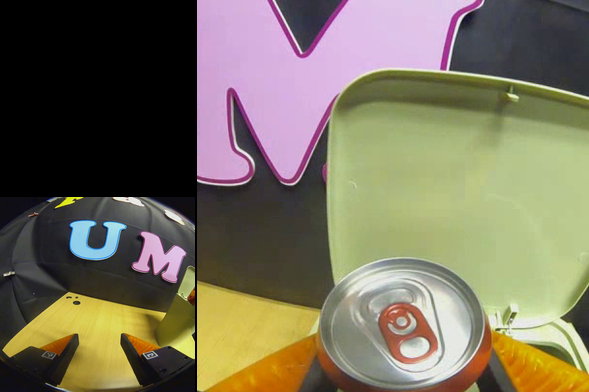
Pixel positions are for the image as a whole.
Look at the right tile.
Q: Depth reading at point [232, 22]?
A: About 10.4 inches from the camera.
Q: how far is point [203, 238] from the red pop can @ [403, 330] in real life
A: I get 19.1 inches.
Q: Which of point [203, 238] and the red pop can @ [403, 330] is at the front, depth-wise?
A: the red pop can @ [403, 330]
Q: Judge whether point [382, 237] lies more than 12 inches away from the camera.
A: No.
